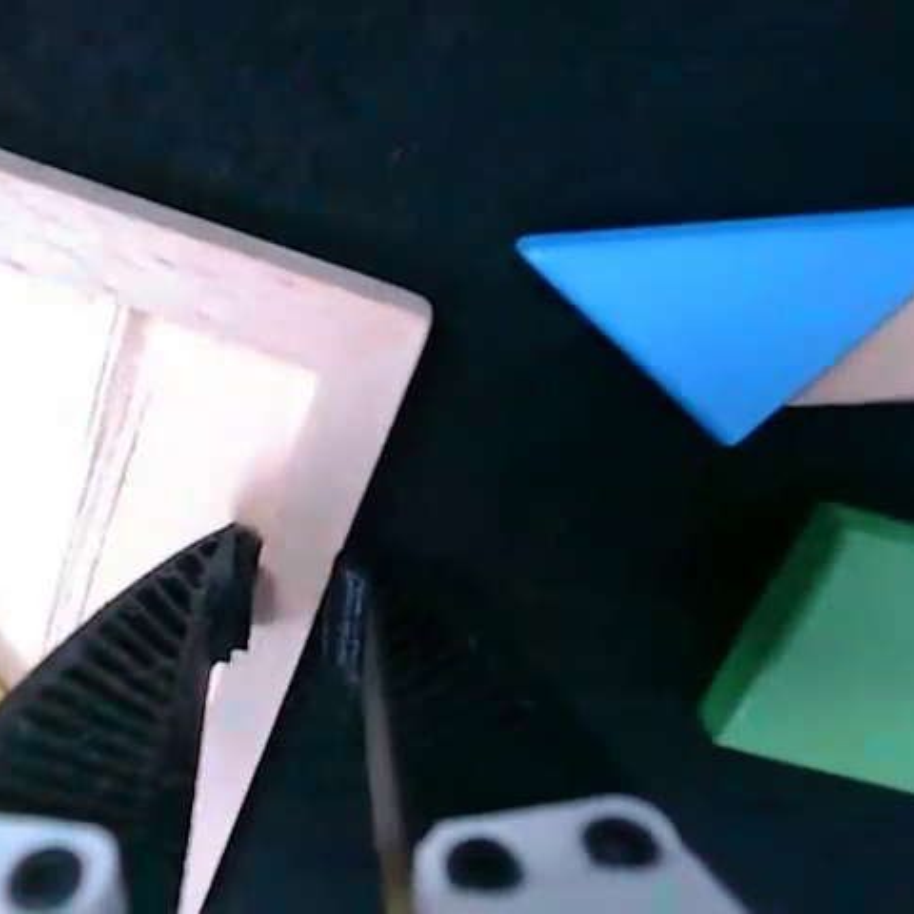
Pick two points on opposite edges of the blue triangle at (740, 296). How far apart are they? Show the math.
Real span: about 2.4 cm
Endpoints: (735, 219), (750, 430)
Apparent span = sqrt((750 - 735)^2 + (430 - 219)^2) = 212 px
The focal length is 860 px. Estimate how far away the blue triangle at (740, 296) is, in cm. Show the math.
Distance = focal length * real span / apparent span = 860 * 2.4 / 212 = 9.7 cm
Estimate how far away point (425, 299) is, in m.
0.10
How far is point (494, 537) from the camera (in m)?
0.12
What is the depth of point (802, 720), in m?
0.11
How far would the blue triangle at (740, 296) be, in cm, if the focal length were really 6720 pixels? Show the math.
Distance = focal length * real span / apparent span = 6720 * 2.4 / 212 = 76.1 cm
